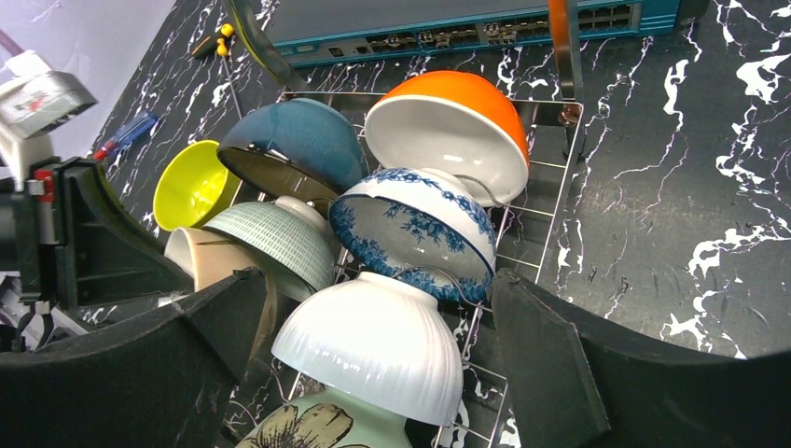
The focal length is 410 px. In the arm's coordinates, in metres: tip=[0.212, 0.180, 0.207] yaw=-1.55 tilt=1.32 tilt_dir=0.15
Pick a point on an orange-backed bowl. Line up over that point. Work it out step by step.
Orange-backed bowl: at (443, 125)
Going straight down, the gripper lands at: (491, 344)
Gap right in the image ≈ 0.005 m (measured parallel to the ground, though from here the point appears left of the landing spot)
Gap up in the image ≈ 0.132 m
Image right, in the arm's axes = (cos(yaw), sin(yaw)) = (cos(-1.55), sin(-1.55)) = (0.021, -1.000)
Image up, in the arm's axes = (-sin(yaw), cos(yaw)) = (1.000, 0.021)
Move = gap right × image right + gap up × image up = 0.005 × (0.021, -1.000) + 0.132 × (1.000, 0.021) = (0.132, -0.002) m
Target = tip + move = (0.212, 0.180) + (0.132, -0.002) = (0.344, 0.178) m
Length of the move = √(0.132² + (-0.002)²) = 0.132 m
Lined up before the move (within 0.02 m)? 0.132 ≥ 0.02, so no
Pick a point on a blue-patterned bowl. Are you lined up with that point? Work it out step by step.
Blue-patterned bowl: at (410, 207)
Going straight down, the gripper lands at: (491, 344)
Gap right in the image ≈ -0.008 m
Gap up in the image ≈ 0.056 m
Image right, in the arm's axes = (cos(yaw), sin(yaw)) = (cos(-1.55), sin(-1.55)) = (0.021, -1.000)
Image up, in the arm's axes = (-sin(yaw), cos(yaw)) = (1.000, 0.021)
Move = gap right × image right + gap up × image up = -0.008 × (0.021, -1.000) + 0.056 × (1.000, 0.021) = (0.056, 0.009) m
Target = tip + move = (0.212, 0.180) + (0.056, 0.009) = (0.268, 0.189) m
Length of the move = √(0.056² + 0.009²) = 0.057 m
Lined up (within 0.02 m)? 0.057 ≥ 0.02, so no
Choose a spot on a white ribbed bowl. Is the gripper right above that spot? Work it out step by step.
White ribbed bowl: at (367, 340)
Going straight down, the gripper lands at: (491, 344)
Gap right in the image ≈ -0.035 m
Gap up in the image ≈ -0.012 m
Image right, in the arm's axes = (cos(yaw), sin(yaw)) = (cos(-1.55), sin(-1.55)) = (0.021, -1.000)
Image up, in the arm's axes = (-sin(yaw), cos(yaw)) = (1.000, 0.021)
Move = gap right × image right + gap up × image up = -0.035 × (0.021, -1.000) + (-0.012) × (1.000, 0.021) = (-0.013, 0.035) m
Target = tip + move = (0.212, 0.180) + (-0.013, 0.035) = (0.199, 0.215) m
Length of the move = √((-0.013)² + 0.035²) = 0.037 m
Lined up (within 0.02 m)? 0.037 ≥ 0.02, so no
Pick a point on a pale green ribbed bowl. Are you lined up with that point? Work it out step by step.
Pale green ribbed bowl: at (256, 223)
Going straight down, the gripper lands at: (491, 344)
Gap right in the image ≈ -0.126 m
Gap up in the image ≈ 0.073 m
Image right, in the arm's axes = (cos(yaw), sin(yaw)) = (cos(-1.55), sin(-1.55)) = (0.021, -1.000)
Image up, in the arm's axes = (-sin(yaw), cos(yaw)) = (1.000, 0.021)
Move = gap right × image right + gap up × image up = -0.126 × (0.021, -1.000) + 0.073 × (1.000, 0.021) = (0.070, 0.128) m
Target = tip + move = (0.212, 0.180) + (0.070, 0.128) = (0.282, 0.308) m
Length of the move = √(0.070² + 0.128²) = 0.146 m
Lined up (within 0.02 m)? 0.146 ≥ 0.02, so no
